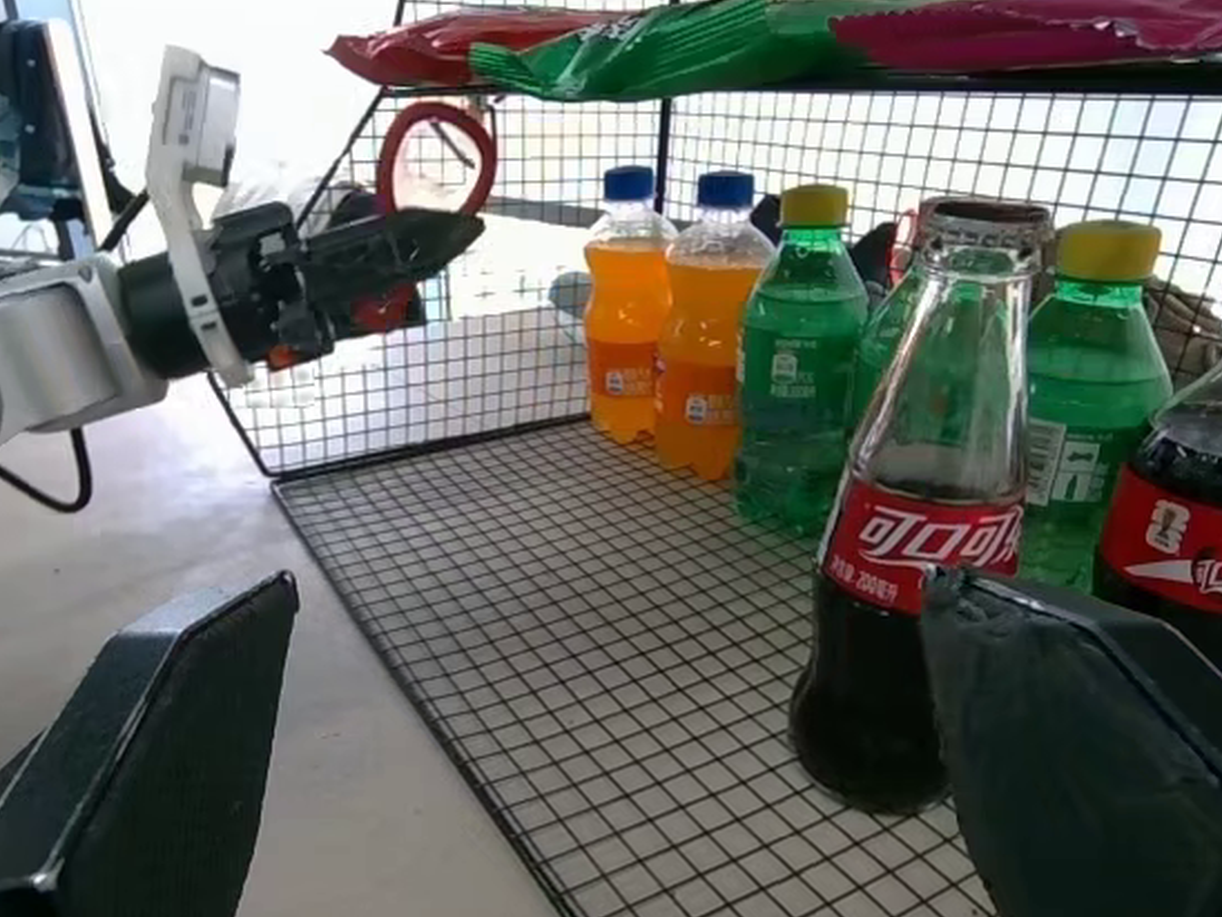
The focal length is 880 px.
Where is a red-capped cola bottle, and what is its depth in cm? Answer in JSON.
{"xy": [933, 483], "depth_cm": 24.0}
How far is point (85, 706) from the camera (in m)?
0.069
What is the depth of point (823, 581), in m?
0.268
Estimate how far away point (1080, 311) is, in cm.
30.0
